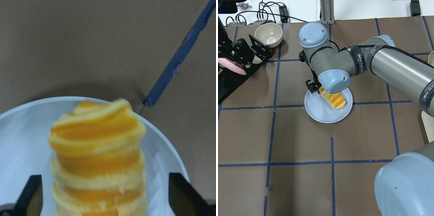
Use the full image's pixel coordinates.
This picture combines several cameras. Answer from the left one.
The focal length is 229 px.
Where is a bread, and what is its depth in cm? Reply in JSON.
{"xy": [98, 152], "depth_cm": 14.7}
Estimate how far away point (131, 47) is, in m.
0.191
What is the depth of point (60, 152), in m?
0.152
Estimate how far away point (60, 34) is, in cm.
18.5
